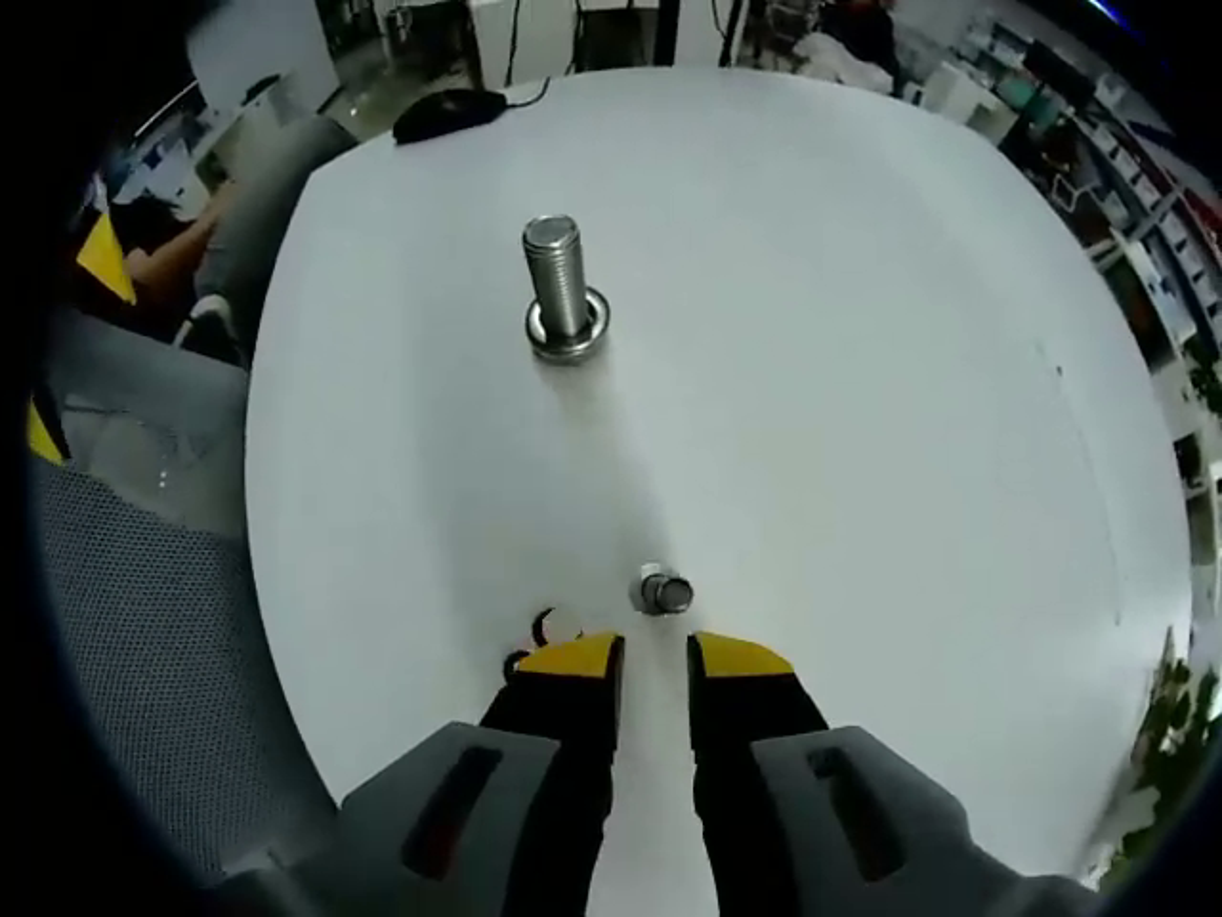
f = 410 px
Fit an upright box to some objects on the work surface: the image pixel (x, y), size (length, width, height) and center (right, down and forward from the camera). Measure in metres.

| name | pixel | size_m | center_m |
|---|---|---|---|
| small metal bolt | [552, 249] | [0.018, 0.016, 0.065] | [-0.019, -0.061, 0.143] |
| large silver bolt | [568, 319] | [0.034, 0.027, 0.065] | [-0.018, -0.059, 0.143] |

